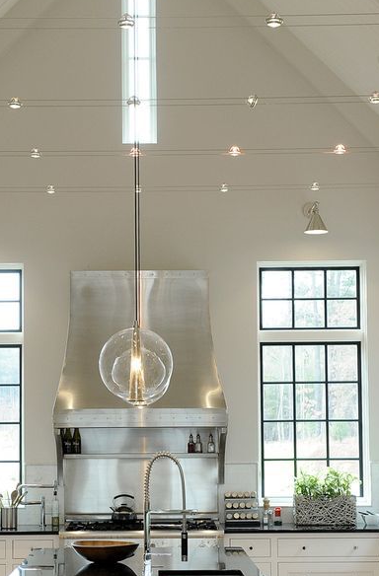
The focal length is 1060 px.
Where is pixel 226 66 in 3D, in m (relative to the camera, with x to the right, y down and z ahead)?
(0.30, -1.84, 8.99)

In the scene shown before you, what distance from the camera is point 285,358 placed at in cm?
896

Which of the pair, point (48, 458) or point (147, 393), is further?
point (48, 458)

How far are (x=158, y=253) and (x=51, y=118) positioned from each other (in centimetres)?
143

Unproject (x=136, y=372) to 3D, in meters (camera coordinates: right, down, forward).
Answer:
(-0.26, 0.42, 5.31)

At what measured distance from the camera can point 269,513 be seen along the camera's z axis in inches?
328

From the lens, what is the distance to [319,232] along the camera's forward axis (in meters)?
8.24

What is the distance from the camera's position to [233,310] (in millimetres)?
8821

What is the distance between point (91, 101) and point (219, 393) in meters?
2.70

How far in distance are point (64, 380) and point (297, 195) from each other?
250cm

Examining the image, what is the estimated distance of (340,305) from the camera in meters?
9.04

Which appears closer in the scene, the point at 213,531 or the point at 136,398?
the point at 136,398

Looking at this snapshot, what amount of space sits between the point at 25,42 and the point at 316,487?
4.34m

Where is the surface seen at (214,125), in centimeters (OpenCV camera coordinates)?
(21, -134, 894)

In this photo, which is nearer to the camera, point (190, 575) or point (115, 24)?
point (190, 575)

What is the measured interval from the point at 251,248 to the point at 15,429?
2476mm

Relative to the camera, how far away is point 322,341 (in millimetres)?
8983

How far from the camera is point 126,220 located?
8.84 metres

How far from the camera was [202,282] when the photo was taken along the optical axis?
845cm

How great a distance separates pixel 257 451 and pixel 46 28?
3.90 metres

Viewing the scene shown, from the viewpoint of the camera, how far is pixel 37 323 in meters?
8.74
